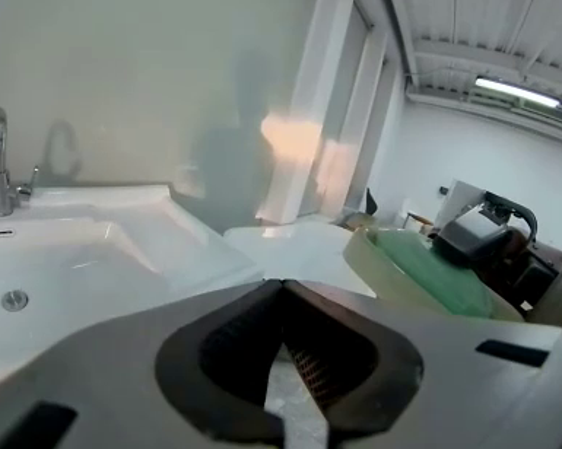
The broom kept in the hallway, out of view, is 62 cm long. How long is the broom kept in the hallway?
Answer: The broom is 62 cm long.
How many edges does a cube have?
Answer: Twelve edges
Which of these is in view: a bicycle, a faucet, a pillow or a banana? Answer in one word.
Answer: Faucet
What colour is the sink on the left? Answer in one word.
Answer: White
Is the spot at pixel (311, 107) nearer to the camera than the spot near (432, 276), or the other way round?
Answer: The spot near (432, 276)
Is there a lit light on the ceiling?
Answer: Yes, there is.
